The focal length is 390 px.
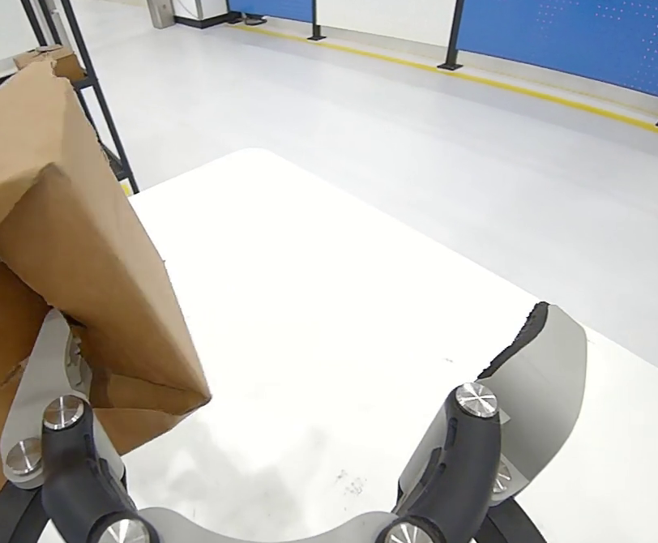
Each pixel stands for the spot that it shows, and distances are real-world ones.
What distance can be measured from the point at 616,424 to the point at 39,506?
444 millimetres

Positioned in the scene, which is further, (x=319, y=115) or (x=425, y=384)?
(x=319, y=115)

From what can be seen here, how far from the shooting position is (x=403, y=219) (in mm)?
1663

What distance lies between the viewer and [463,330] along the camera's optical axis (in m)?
0.445

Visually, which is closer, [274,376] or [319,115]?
[274,376]

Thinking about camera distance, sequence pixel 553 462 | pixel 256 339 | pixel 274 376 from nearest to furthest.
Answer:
pixel 553 462 < pixel 274 376 < pixel 256 339

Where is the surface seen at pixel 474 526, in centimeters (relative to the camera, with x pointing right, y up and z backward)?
(2.5, -4.5, -6.8)

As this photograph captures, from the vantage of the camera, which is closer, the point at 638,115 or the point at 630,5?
the point at 630,5

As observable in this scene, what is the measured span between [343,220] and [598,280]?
1212 mm

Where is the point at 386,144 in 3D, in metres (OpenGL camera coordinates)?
(0.276, 0.650, -2.120)

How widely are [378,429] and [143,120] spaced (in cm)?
272.8

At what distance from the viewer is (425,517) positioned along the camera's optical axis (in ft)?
0.216

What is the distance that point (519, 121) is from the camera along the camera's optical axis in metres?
2.258

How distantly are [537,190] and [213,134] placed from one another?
1.738 metres

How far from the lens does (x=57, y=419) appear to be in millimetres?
76

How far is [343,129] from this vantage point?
7.434 feet

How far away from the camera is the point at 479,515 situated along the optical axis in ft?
0.227

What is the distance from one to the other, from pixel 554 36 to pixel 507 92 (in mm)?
376

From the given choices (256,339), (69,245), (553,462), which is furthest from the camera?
(256,339)

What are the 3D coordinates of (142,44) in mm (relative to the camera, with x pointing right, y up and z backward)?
(-1954, 2331, -3868)

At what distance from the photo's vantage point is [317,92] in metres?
2.682

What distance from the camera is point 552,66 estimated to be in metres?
2.473

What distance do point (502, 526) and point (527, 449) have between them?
18 millimetres
